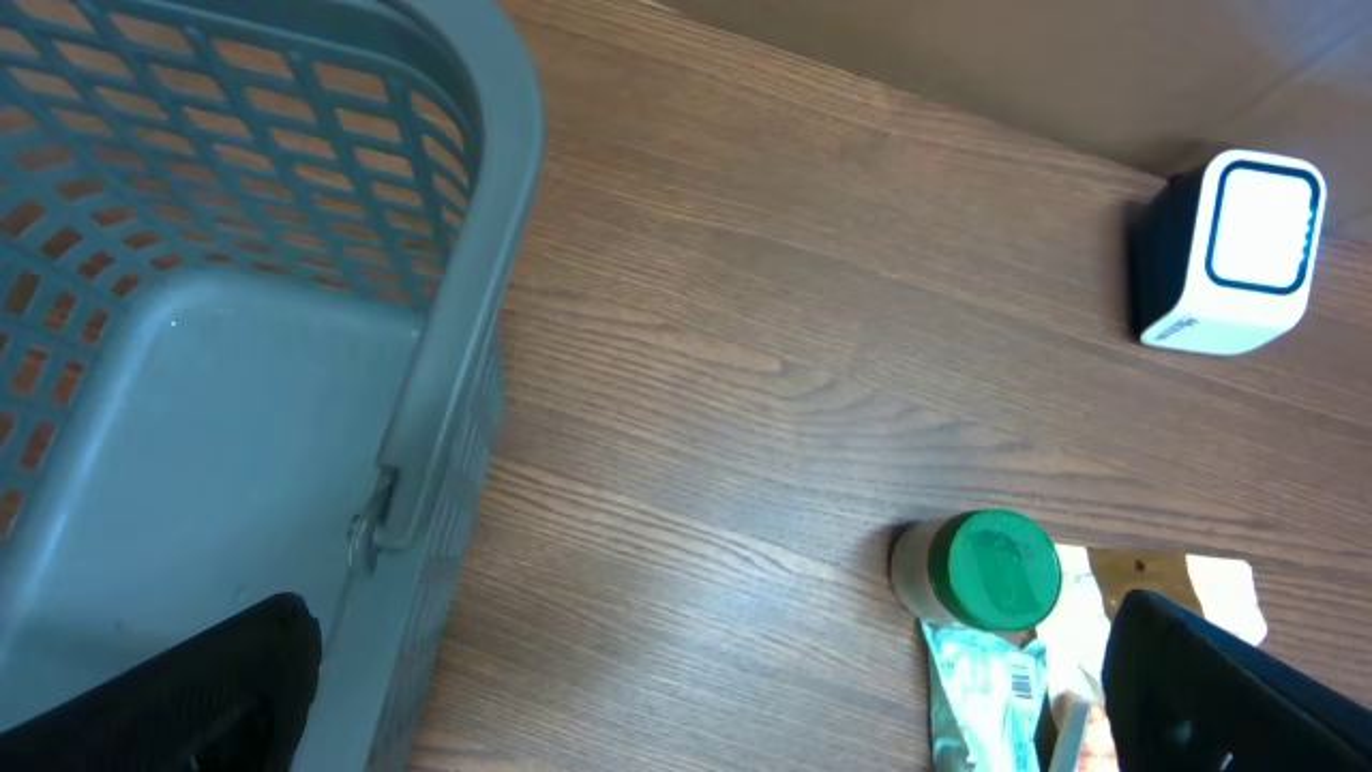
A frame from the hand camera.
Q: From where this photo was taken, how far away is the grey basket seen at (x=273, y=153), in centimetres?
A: 28.9 cm
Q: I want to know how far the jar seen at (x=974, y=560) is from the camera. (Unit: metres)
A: 0.376 m
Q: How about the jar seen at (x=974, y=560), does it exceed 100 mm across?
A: no
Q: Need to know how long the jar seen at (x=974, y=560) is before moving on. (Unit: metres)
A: 0.097 m
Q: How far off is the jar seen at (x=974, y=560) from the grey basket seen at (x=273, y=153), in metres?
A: 0.391 m
